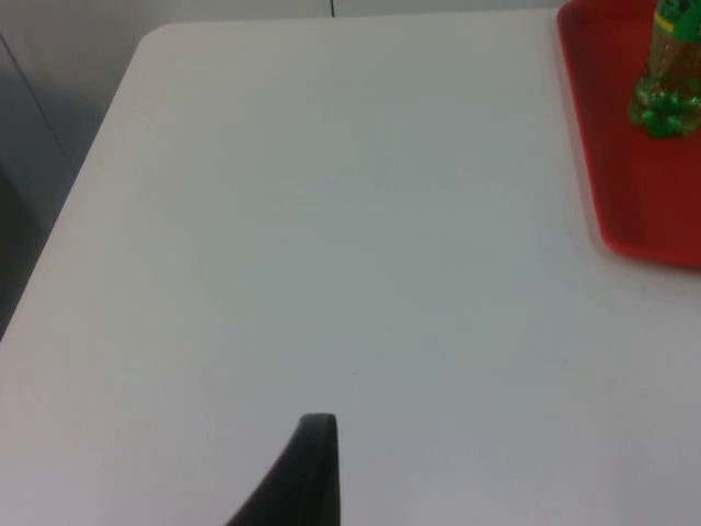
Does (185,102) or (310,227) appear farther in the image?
(185,102)

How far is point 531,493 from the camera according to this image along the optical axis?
0.392 meters

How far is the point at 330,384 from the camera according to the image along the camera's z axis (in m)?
0.447

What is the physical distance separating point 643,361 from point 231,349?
0.906 ft

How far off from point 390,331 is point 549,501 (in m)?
0.149

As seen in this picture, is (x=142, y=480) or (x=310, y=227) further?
(x=310, y=227)

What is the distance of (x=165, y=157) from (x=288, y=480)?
0.561 m

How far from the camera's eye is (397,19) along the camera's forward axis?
72.8cm

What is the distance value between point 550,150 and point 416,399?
0.266m

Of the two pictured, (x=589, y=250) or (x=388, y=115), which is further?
(x=388, y=115)

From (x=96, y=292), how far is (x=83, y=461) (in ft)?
0.456

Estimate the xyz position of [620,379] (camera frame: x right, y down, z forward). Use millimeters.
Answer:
(171, 67, 435)

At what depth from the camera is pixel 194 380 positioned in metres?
0.457

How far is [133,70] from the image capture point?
70.2 cm

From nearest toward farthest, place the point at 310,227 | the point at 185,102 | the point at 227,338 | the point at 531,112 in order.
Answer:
the point at 227,338 → the point at 310,227 → the point at 531,112 → the point at 185,102

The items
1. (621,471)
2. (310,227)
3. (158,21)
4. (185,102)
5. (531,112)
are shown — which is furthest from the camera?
(158,21)

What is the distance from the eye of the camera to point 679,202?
0.528m

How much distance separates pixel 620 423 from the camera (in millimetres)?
416

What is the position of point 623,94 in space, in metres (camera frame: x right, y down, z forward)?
(0.245, -0.164, 0.617)

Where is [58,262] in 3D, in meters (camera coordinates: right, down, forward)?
(-0.234, -0.010, 0.536)

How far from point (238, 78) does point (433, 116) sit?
206mm

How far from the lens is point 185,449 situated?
425 millimetres

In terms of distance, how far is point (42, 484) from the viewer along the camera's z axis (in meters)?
0.417
